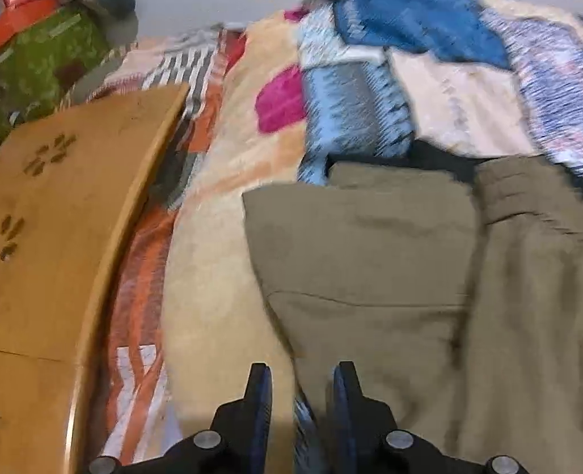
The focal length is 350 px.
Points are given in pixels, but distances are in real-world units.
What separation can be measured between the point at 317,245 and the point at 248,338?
0.055m

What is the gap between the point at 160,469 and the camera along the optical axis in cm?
6.3

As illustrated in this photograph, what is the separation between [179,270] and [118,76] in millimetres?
491

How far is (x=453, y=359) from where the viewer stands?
0.126 m

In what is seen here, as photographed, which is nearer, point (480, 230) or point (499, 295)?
point (499, 295)

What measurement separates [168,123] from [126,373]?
25.1 centimetres

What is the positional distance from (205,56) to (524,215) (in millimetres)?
537

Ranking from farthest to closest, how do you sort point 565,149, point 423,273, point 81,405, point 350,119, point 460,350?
point 565,149 → point 350,119 → point 81,405 → point 423,273 → point 460,350

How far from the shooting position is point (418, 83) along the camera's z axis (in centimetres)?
28.4

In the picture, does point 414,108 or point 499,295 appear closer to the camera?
point 499,295

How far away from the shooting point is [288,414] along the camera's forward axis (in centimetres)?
12.8

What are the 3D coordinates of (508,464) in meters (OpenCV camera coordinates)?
(0.050, 0.050, 0.055)

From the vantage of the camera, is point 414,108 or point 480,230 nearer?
point 480,230

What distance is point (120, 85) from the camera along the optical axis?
0.476 metres

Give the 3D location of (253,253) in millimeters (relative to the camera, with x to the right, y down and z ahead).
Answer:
(-19, 8, 171)

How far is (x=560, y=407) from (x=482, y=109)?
0.290 m

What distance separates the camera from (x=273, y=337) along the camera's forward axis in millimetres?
159

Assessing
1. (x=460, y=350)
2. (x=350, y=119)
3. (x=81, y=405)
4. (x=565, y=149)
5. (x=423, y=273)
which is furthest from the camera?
(x=565, y=149)

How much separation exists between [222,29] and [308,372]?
0.633m

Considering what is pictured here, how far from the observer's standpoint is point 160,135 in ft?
1.073

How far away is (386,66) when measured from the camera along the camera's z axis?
11.43 inches

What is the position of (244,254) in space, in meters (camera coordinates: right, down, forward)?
(-0.027, 0.010, 0.198)

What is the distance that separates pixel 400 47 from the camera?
0.311 meters
